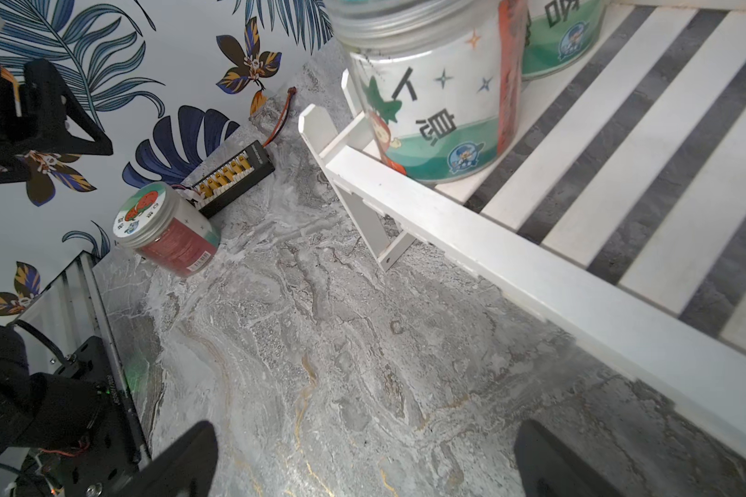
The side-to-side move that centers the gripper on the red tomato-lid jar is 0.240 metres to the left.
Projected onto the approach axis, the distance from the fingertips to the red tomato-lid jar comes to 0.268 metres.
